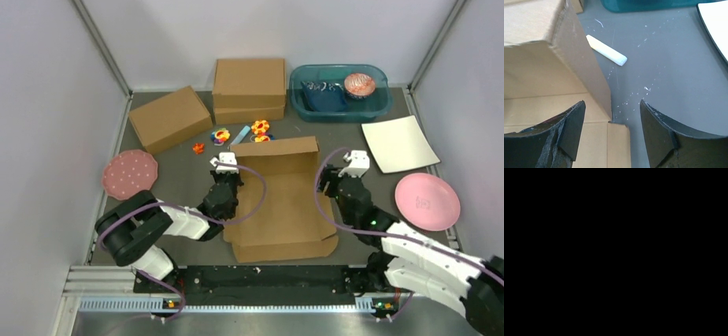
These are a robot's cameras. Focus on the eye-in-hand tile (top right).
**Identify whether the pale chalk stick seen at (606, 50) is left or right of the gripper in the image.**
left

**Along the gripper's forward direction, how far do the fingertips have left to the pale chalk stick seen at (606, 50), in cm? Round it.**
17 cm

